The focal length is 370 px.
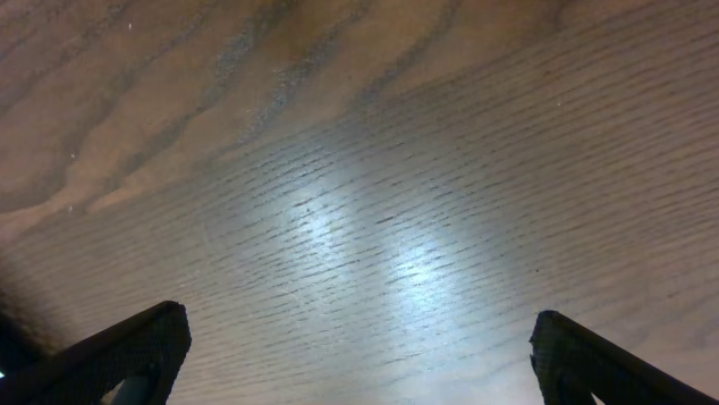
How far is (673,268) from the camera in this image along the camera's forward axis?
17.1 centimetres

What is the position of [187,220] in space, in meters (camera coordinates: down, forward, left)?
(0.009, 0.180, 0.085)

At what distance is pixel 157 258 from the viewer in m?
0.194

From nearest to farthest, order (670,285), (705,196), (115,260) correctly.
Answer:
(705,196), (670,285), (115,260)

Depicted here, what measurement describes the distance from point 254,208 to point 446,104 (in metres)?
0.097

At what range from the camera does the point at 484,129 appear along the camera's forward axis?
0.147 meters

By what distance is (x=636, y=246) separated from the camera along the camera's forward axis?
0.167 meters

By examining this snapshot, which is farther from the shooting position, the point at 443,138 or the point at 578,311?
the point at 578,311

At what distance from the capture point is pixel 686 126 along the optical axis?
0.458 ft

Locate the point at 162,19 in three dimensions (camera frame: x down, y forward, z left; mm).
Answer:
(-69, 137, 74)

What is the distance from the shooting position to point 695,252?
16.5cm

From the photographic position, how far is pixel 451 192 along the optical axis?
161 mm

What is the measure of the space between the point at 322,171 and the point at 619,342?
0.595ft

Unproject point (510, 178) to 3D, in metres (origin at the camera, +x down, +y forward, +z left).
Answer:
(-0.010, 0.156, -0.064)

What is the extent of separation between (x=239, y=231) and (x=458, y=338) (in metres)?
0.131

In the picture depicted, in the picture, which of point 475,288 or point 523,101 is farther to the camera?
point 475,288

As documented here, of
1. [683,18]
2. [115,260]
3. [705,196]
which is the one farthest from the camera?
[115,260]

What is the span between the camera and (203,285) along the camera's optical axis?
200 mm

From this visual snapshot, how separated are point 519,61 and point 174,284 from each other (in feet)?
0.655

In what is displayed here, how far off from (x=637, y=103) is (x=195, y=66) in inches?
6.70

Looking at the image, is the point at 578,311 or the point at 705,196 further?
the point at 578,311

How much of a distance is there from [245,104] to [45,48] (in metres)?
0.082

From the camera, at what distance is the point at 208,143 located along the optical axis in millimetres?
159
